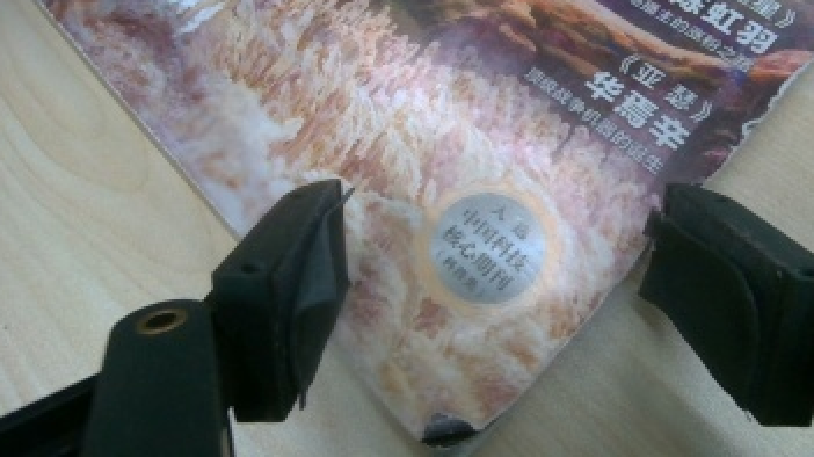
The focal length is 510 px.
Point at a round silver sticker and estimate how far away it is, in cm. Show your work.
Position in the image: (485, 242)
Edges: (438, 273), (538, 223)
Span in the image = √((538 - 438)² + (273 - 223)²) = 112 px
True span ≈ 2.3 cm
Depth = focal length · true span / span in the image = 510 · 2.3 / 112 = 10.5 cm
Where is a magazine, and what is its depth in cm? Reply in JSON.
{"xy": [506, 59], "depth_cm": 12.3}
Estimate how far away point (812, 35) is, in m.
0.118
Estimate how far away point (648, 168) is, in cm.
10.9
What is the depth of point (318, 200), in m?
0.084
